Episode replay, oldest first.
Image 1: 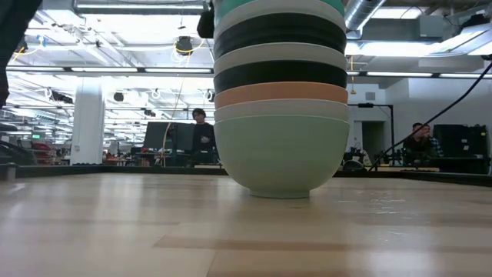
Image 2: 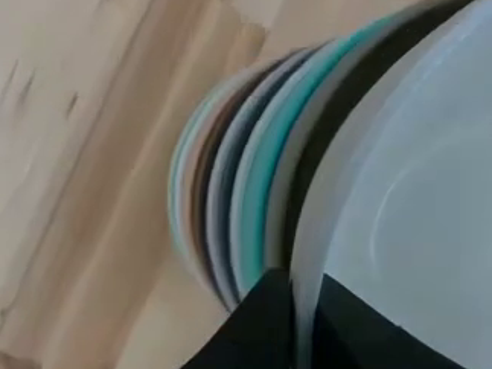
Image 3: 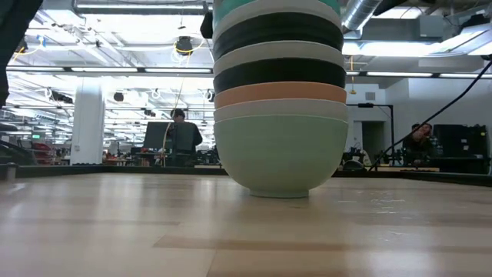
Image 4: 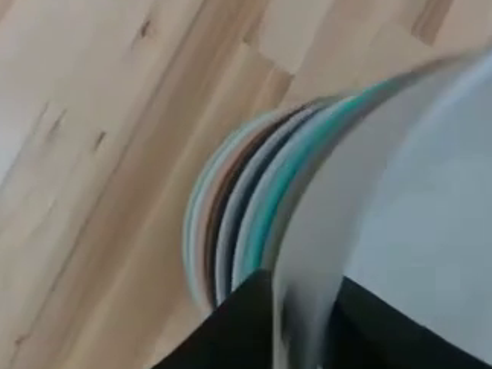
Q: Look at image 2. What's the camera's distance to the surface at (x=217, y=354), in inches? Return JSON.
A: {"estimate_in": 2.6}
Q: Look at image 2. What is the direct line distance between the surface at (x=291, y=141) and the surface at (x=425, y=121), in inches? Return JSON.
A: {"estimate_in": 2.0}
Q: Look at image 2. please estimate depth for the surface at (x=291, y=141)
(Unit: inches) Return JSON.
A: {"estimate_in": 6.5}
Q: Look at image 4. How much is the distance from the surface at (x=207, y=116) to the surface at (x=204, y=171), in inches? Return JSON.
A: {"estimate_in": 1.5}
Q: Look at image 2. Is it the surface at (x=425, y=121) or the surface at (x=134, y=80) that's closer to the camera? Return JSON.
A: {"estimate": "surface at (x=425, y=121)"}
